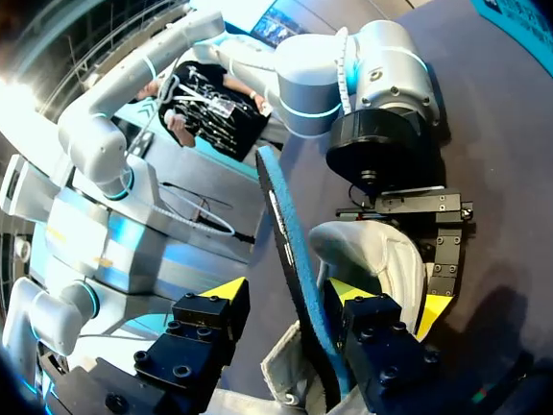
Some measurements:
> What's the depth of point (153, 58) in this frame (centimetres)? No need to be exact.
About 29 cm
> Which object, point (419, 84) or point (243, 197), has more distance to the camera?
Point (243, 197)
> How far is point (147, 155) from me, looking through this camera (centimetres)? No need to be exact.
About 190 cm
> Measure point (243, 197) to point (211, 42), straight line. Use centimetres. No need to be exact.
About 210 cm
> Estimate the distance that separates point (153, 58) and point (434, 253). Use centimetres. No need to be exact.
About 57 cm
